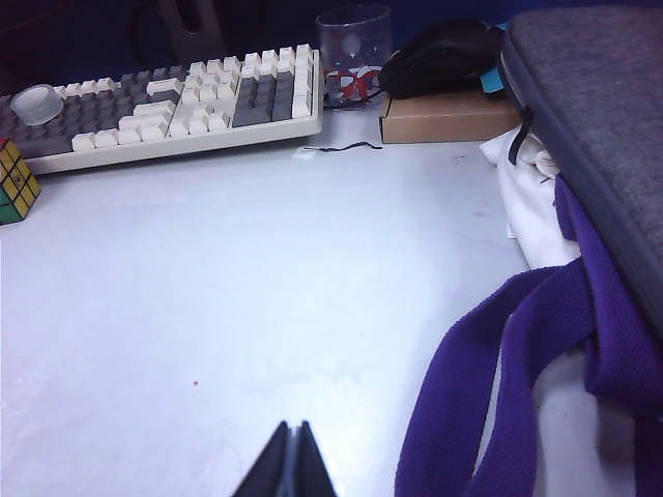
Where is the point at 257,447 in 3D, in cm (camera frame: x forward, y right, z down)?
(23.5, -4.0, 10.0)

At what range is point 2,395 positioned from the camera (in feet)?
0.920

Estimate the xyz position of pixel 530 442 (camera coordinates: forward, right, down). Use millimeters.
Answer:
(191, 78, 79)

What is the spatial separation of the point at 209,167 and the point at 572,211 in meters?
0.346

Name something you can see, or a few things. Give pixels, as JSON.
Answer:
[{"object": "purple strap", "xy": [497, 353]}]

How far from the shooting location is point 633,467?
203mm

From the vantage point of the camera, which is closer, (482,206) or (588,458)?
(588,458)

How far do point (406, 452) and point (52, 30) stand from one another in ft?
2.260

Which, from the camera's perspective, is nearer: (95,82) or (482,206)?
(482,206)

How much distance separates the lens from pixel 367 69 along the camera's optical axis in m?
0.511

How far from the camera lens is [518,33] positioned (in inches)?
13.20

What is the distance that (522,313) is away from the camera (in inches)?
8.99

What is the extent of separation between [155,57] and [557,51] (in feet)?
1.673

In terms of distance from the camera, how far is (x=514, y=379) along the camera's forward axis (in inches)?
8.13

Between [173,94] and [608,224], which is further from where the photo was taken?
[173,94]

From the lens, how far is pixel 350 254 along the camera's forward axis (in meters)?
0.341

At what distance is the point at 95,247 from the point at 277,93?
223mm

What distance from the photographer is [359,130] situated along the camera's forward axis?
0.492 meters
